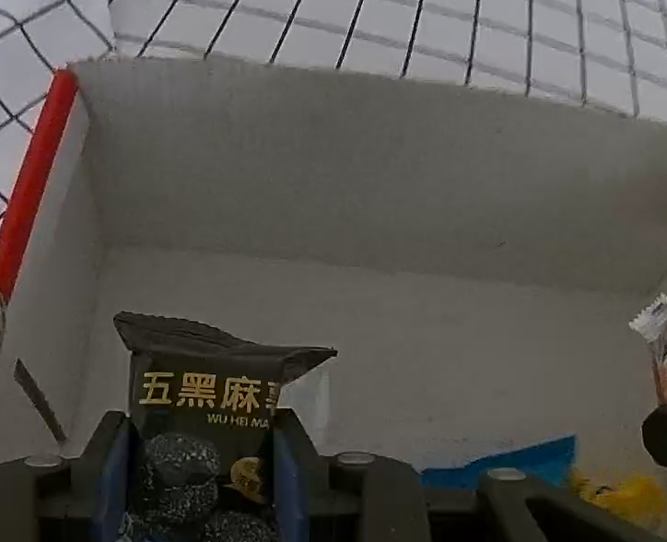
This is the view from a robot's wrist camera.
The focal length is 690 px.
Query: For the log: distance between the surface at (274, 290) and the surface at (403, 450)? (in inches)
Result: Just about 3.1 in.
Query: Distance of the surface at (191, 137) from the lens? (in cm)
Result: Estimated at 22.4 cm.
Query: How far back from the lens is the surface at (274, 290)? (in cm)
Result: Maybe 26.3 cm.
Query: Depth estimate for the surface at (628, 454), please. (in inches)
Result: About 9.7 in.
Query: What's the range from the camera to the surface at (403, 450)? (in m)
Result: 0.236 m or so.
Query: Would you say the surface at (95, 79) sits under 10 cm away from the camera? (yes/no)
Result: no
